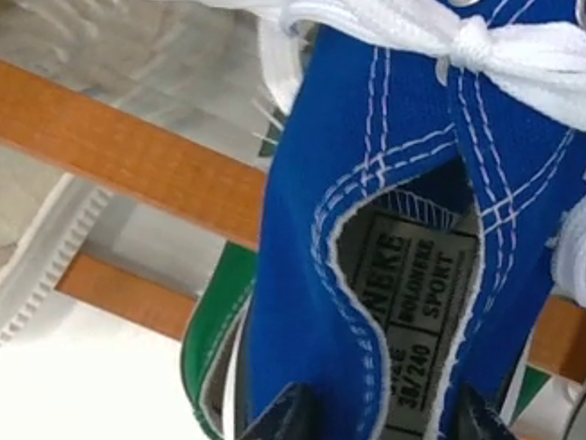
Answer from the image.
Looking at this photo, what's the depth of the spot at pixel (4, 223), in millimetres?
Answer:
Somewhere near 272 mm.
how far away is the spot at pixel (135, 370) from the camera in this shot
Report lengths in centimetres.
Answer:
Close to 33.9 cm.
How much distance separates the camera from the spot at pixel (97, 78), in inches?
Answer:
11.1 in from the camera.
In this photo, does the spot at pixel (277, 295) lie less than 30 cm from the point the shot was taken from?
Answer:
Yes
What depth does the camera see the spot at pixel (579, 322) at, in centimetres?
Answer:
I'd say 18.0 cm.
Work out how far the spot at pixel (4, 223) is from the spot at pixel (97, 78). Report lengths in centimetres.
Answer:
About 6.3 cm apart.
